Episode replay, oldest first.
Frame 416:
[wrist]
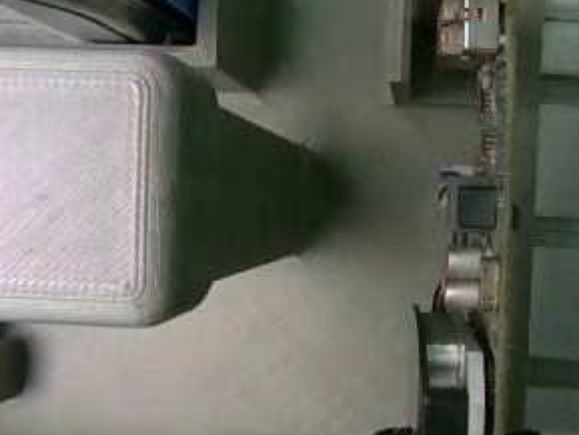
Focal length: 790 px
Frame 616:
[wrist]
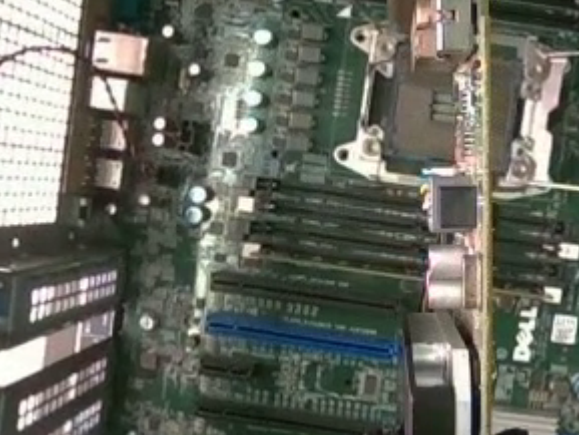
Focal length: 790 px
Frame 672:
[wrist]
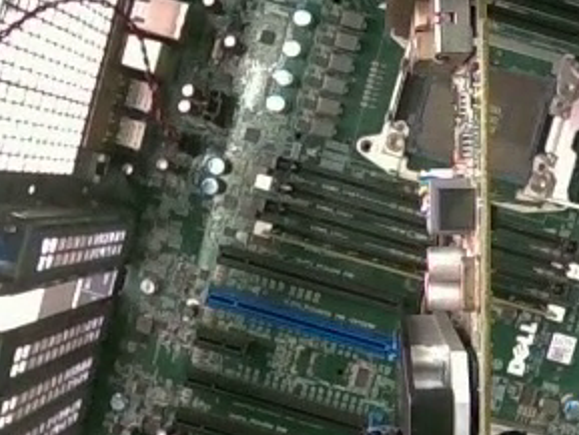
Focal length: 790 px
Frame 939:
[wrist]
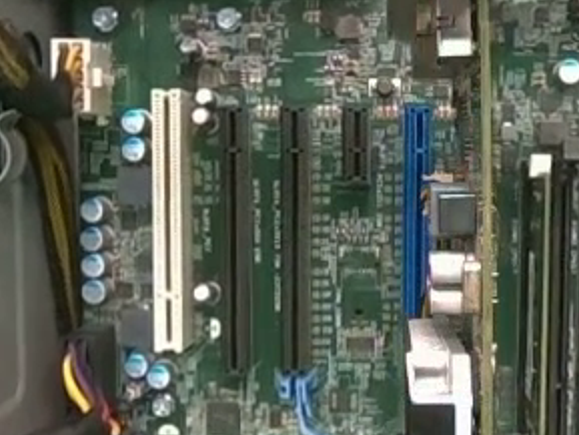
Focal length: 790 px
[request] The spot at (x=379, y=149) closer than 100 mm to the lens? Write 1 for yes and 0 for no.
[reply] 0
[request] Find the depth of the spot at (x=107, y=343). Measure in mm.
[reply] About 272 mm.
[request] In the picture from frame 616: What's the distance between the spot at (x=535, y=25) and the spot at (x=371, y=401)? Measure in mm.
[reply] It's about 194 mm.
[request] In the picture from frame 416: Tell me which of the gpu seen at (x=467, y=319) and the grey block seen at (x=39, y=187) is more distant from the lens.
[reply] My answer is the gpu.
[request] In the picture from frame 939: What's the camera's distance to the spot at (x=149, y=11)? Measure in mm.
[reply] It's roughly 274 mm from the lens.
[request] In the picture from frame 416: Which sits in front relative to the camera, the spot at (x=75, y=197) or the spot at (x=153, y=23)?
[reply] The nearer one is the spot at (x=75, y=197).
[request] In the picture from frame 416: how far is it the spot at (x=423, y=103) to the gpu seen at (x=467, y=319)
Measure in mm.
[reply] I get 84 mm.
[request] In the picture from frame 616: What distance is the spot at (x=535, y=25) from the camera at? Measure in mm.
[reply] 357 mm from the camera.
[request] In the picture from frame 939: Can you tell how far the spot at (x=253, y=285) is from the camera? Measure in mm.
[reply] That's 273 mm.
